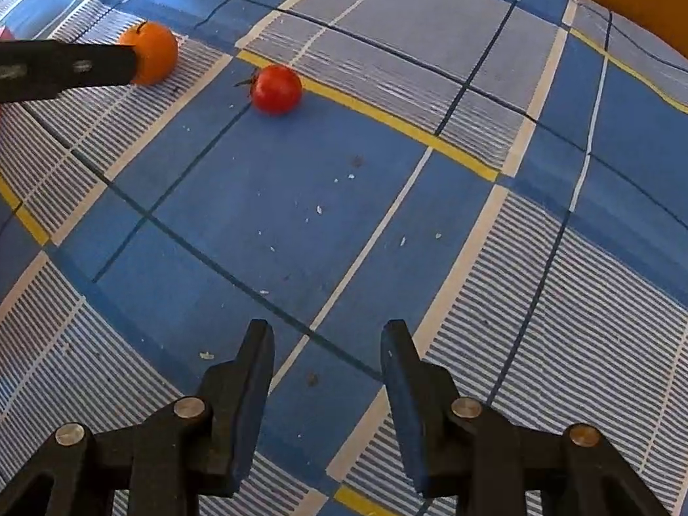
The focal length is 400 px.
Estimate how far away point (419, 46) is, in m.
0.225
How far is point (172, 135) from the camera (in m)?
0.203
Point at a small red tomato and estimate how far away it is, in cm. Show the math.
Location: (275, 86)
Edge pixels: (250, 89), (302, 89)
Span in pixels = 302 - 250 = 52 px
True span ≈ 2.6 cm
Distance from the camera = focal length * true span / span in pixels = 400 * 2.6 / 52 = 20.0 cm
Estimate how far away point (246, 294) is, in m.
0.166
